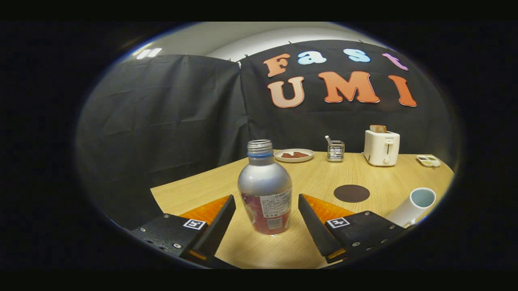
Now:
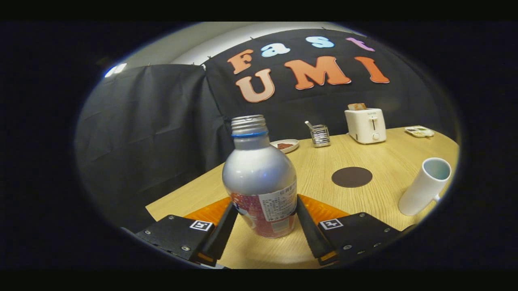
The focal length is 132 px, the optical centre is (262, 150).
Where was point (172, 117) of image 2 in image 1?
[200, 107]
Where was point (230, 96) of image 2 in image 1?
[259, 98]
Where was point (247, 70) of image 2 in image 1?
[281, 74]
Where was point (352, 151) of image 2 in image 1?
[360, 170]
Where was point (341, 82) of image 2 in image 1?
[369, 101]
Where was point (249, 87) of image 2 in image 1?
[280, 92]
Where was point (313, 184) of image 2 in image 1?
[316, 194]
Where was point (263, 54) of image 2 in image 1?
[299, 60]
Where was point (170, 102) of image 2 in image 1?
[201, 93]
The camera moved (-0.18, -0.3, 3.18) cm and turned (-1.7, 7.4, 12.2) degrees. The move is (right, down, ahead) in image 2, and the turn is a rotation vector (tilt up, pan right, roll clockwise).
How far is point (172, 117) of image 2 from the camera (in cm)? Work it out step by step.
Match in image 1: (200, 107)
Lens distortion: too large to triangulate
Depth ≈ 90.3 cm
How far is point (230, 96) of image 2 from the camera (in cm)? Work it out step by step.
Match in image 1: (259, 98)
Lens distortion: too large to triangulate
Depth ≈ 116.8 cm
